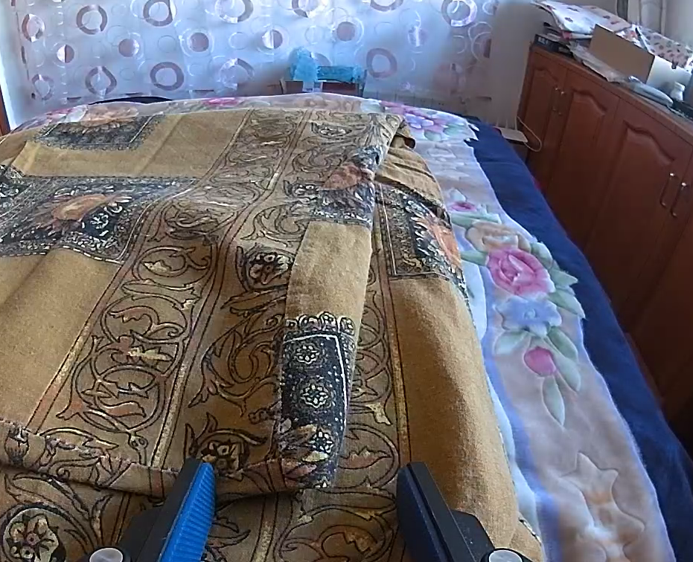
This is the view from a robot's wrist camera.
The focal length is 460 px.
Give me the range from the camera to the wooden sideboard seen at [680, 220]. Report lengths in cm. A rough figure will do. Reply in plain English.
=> From where the picture was taken, the wooden sideboard seen at [680, 220] is about 93 cm away.
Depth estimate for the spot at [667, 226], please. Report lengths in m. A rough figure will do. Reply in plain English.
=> The camera is separated from the spot at [667, 226] by 0.98 m.
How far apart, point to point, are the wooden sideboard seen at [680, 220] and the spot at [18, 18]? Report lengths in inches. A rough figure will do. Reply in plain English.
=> Going straight from the wooden sideboard seen at [680, 220] to the spot at [18, 18] covers 100 in.
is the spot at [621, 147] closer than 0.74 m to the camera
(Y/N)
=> N
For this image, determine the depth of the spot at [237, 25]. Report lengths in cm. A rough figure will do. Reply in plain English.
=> Seen from the camera, the spot at [237, 25] lies at a depth of 167 cm.
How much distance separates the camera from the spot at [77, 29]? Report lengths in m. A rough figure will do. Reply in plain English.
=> The distance from the camera to the spot at [77, 29] is 1.55 m.
